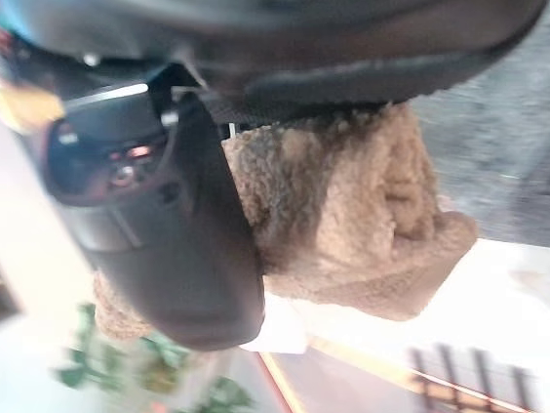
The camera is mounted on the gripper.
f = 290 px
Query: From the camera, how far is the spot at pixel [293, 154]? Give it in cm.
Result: 9
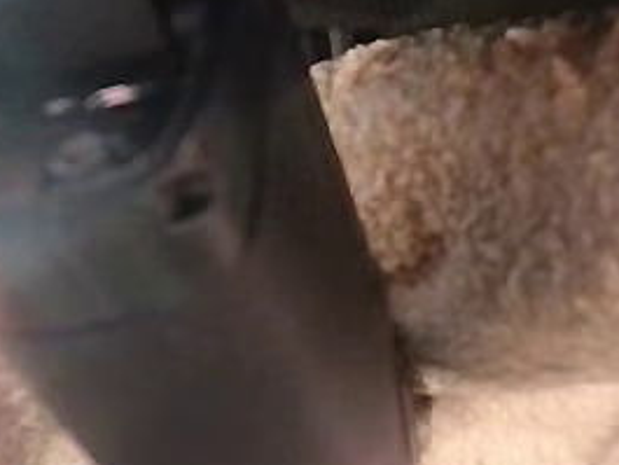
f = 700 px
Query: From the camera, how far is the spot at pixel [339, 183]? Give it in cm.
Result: 7
